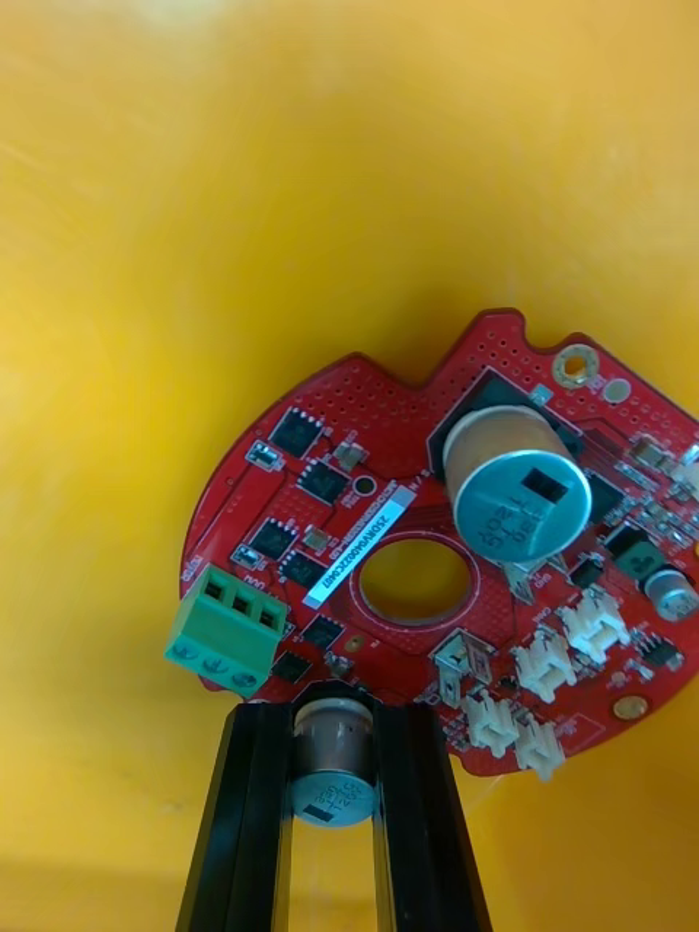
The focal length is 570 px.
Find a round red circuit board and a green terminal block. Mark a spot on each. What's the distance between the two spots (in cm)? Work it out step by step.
Round red circuit board: pixel (329, 490), depth ≈ 8.7 cm
Green terminal block: pixel (226, 626), depth ≈ 8.7 cm
Offset in the image plane ≈ 2.6 cm
Depth offset = 8.7 - 8.7 = 0.0 cm
Distance = sqrt(offset in the image plane^2 + depth offset^2) = sqrt(2.6^2 + 0.0^2) = 2.6 cm
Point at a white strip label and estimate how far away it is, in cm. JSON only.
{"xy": [360, 546], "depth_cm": 9.3}
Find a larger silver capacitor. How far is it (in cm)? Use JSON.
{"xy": [510, 490], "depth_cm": 6.5}
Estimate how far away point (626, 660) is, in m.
0.10
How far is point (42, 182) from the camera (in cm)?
6.8
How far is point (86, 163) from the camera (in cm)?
6.7
